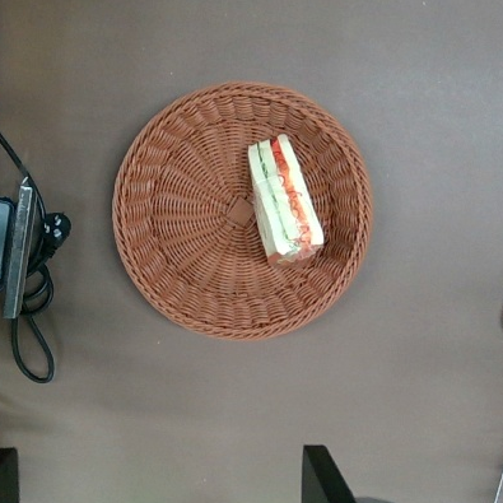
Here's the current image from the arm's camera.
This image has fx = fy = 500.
What's the minimum gripper opening that fits around the basket in mm? Tell me briefly.
Probably around 291 mm.
Find the distance between the sandwich and the camera. (Unit: mm) Answer in a sentence.
I'd say 512 mm.
Give the depth of the basket relative to the camera. (Unit: mm) Answer in a sentence.
I'd say 607 mm.
